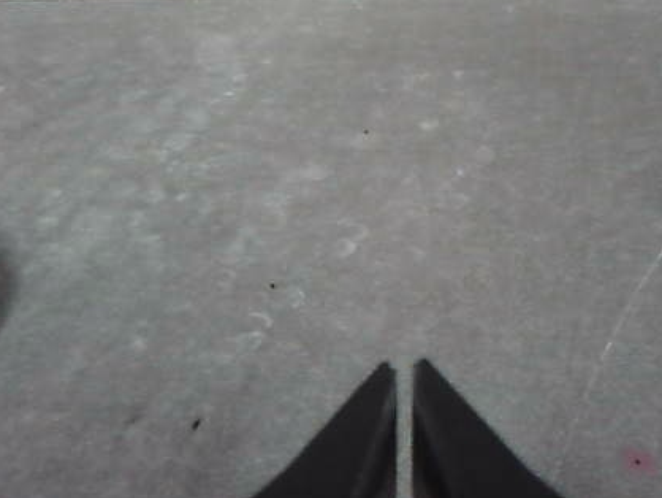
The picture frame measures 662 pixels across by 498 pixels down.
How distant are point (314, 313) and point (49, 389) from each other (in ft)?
0.357

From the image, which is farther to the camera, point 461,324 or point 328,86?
point 328,86

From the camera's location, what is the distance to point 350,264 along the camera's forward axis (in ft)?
1.147

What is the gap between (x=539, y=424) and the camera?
260 millimetres

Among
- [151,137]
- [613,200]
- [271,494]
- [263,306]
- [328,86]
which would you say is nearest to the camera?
[271,494]

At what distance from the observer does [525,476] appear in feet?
0.276

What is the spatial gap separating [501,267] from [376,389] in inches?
9.33

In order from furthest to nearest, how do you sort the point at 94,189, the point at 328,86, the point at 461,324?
the point at 328,86, the point at 94,189, the point at 461,324

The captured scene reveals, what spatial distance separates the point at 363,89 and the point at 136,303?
0.256 m

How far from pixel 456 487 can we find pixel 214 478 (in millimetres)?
186

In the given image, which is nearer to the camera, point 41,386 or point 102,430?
point 102,430

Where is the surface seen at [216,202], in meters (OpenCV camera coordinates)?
(-0.064, -0.027, 0.409)

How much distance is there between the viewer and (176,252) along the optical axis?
370 millimetres

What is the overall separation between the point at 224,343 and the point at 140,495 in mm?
73

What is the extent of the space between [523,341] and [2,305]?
0.778 ft

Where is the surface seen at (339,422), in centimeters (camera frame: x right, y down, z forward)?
(0.1, 2.4, 10.0)

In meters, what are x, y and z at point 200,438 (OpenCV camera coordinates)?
(-0.046, 0.068, 0.268)

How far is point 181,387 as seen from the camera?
290 millimetres

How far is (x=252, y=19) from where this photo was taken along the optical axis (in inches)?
26.25

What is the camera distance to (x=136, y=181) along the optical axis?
43.6 centimetres

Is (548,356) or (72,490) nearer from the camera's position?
(72,490)

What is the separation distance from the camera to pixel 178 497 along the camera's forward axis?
0.816 feet

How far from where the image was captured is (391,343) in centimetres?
30.2
